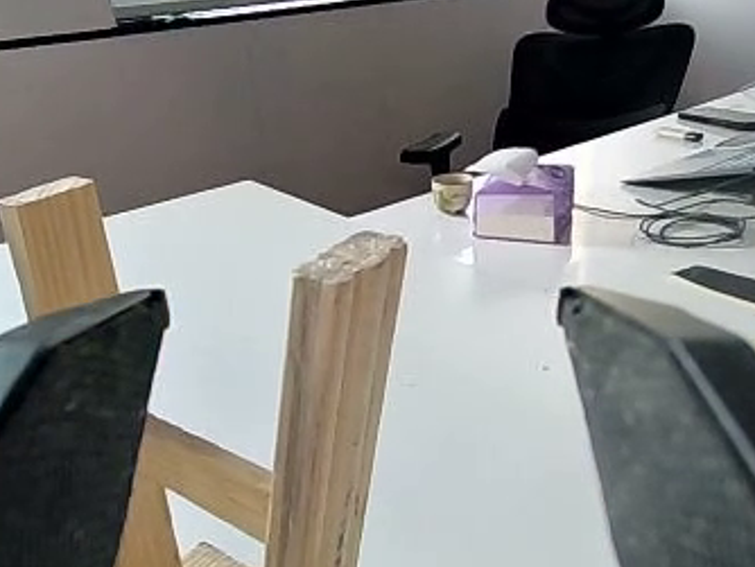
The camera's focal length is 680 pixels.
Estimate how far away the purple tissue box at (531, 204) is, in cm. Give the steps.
True span ≈ 10.9 cm
Endpoints: (475, 204), (573, 204)
Apparent span = 573 − 475 = 98 px
Distance = focal length × true span / apparent span = 680 × 10.9 / 98 = 75.6 cm
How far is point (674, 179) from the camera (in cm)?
91.2
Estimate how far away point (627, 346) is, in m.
0.081
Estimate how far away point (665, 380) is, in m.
0.072
